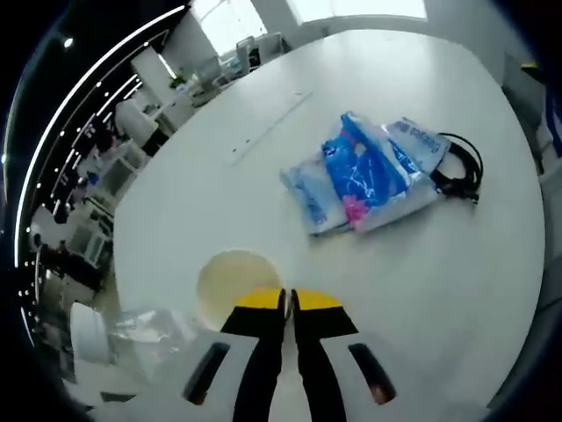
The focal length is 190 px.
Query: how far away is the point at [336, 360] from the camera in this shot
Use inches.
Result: 1.8
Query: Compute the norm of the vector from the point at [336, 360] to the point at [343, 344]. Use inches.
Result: 0.4
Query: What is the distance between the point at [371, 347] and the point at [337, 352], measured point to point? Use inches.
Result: 0.5
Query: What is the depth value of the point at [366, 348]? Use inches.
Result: 2.0
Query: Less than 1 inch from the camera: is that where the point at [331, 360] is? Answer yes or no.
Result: No.
